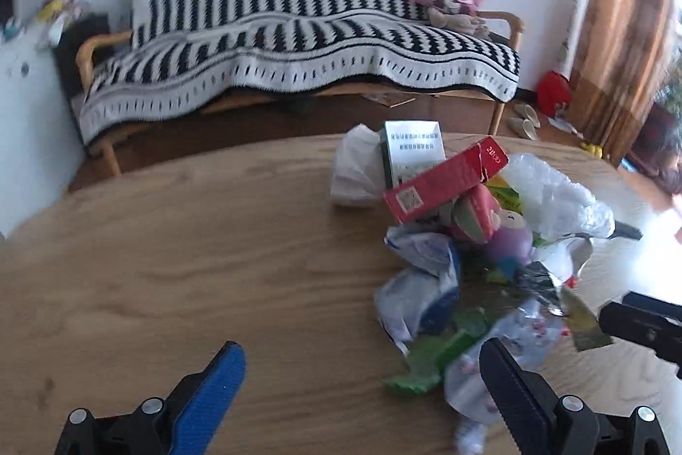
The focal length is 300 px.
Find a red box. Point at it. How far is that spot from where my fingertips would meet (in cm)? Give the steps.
Where the fingertips would meet: at (359, 338), depth ~ 13.1 cm
Red box: at (446, 181), depth ~ 18.8 cm
Forward = object depth - fingertip depth = 18.8 - 13.1 = 5.7 cm
Right of the fingertips ~ 5.7 cm
Down from the fingertips ~ -8.6 cm
Total distance = sqrt(forward**2 + right**2 + down**2) = sqrt(5.7**2 + 5.7**2 + (-8.6)**2) = 11.8 cm
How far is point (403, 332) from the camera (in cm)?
18.4
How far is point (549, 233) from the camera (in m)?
0.20
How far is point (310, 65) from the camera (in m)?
0.78
